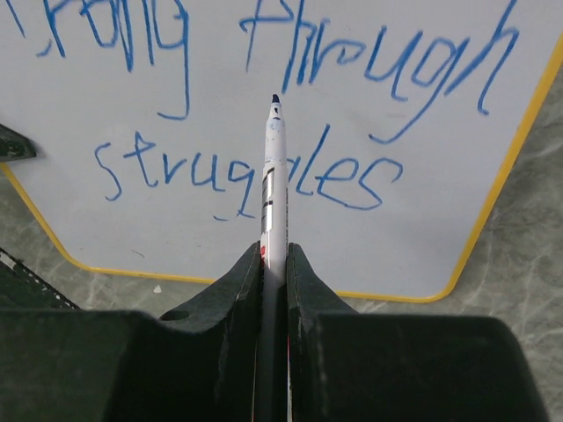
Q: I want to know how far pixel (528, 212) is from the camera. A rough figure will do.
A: Approximately 28 centimetres.
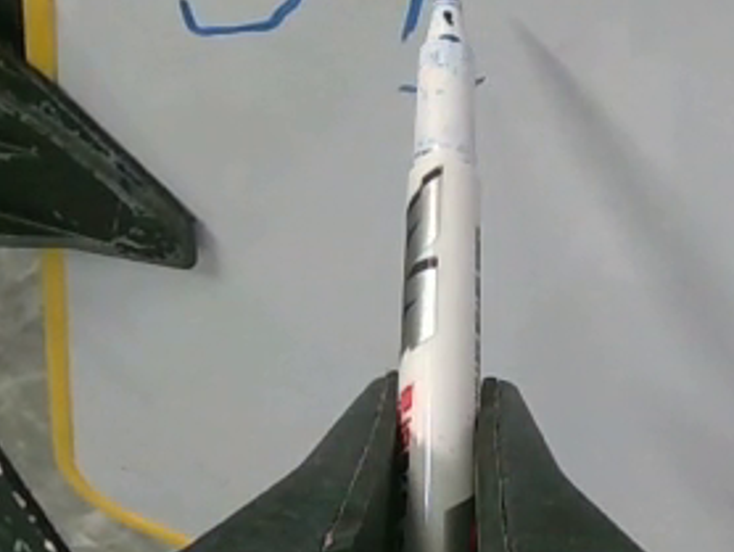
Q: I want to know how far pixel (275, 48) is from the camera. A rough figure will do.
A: Approximately 21 centimetres.
